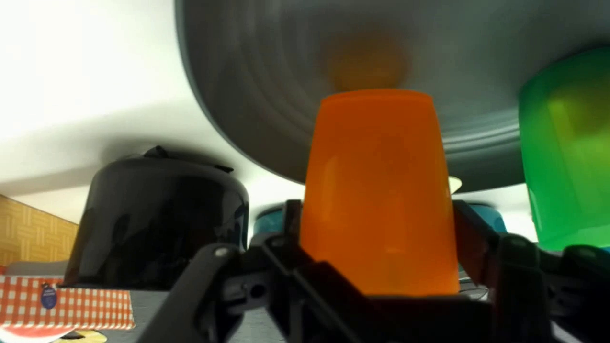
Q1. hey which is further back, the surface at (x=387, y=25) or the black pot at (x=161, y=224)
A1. The black pot at (x=161, y=224)

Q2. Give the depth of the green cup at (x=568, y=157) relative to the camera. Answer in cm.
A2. Approx. 14.9 cm

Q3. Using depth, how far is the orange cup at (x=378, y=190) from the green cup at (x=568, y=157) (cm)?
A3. Approx. 8.6 cm

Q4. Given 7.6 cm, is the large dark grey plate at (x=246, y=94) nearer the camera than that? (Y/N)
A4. N

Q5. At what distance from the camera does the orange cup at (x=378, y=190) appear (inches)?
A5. Approx. 5.3 in

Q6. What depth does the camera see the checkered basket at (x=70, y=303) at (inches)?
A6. Approx. 12.8 in

